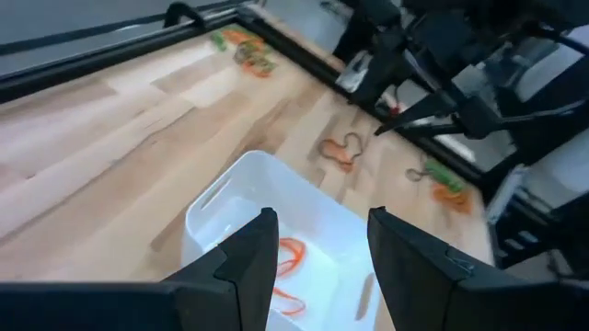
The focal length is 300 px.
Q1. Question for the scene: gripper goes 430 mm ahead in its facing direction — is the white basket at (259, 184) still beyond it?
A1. Nope.

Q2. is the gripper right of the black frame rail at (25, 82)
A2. Yep.

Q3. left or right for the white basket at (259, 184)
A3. Left!

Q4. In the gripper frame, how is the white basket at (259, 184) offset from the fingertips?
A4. Move the gripper 58 mm to the left, 89 mm down and 243 mm forward.

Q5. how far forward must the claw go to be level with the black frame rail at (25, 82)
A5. I'd say 257 mm.

